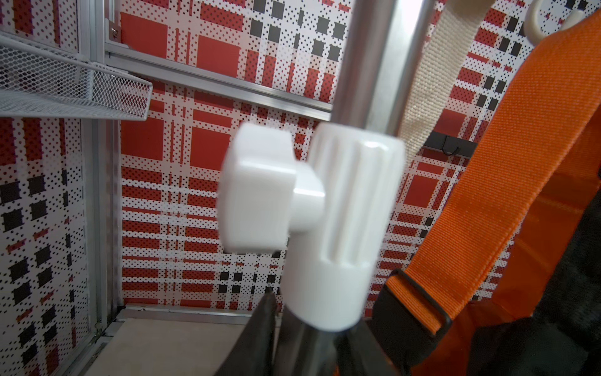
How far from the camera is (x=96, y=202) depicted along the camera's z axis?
0.37 meters

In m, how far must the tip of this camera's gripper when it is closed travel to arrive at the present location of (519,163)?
0.14

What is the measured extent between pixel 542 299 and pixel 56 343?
0.63m

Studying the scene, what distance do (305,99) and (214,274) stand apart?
41.4 cm

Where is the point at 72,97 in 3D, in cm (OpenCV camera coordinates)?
(-29.9, -10.7, 27.2)

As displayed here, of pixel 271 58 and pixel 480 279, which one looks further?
pixel 271 58

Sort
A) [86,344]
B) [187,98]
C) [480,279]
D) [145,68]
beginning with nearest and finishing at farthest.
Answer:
1. [480,279]
2. [145,68]
3. [187,98]
4. [86,344]

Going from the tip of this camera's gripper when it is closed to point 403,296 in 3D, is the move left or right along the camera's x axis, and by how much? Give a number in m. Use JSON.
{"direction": "right", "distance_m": 0.070}

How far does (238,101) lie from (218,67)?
0.06 meters

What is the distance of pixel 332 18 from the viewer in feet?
1.22

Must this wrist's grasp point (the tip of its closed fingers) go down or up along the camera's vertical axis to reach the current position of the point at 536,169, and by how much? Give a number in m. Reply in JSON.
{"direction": "up", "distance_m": 0.059}

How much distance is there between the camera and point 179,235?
1.473 ft

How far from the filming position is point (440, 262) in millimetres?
145

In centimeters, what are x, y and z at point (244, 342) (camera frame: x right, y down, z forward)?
(-1.9, 4.6, 6.7)

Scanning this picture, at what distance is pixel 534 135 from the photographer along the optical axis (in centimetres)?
11.6

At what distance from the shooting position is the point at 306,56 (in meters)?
0.38

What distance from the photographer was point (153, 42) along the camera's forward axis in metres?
0.34

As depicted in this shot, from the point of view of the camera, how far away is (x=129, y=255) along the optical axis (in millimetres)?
439

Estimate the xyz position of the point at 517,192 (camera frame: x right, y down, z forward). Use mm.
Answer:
(123, 4, 121)

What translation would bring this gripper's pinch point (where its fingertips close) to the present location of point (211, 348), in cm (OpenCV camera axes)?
(-17.7, 24.2, 31.0)

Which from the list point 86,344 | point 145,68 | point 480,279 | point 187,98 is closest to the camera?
point 480,279

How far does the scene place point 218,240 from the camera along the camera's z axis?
1.533 feet

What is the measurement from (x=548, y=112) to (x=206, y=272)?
0.56 metres

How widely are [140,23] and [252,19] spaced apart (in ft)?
0.58

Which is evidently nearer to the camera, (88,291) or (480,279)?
(480,279)

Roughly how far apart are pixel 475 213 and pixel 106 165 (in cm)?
50.2

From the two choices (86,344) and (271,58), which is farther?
(86,344)
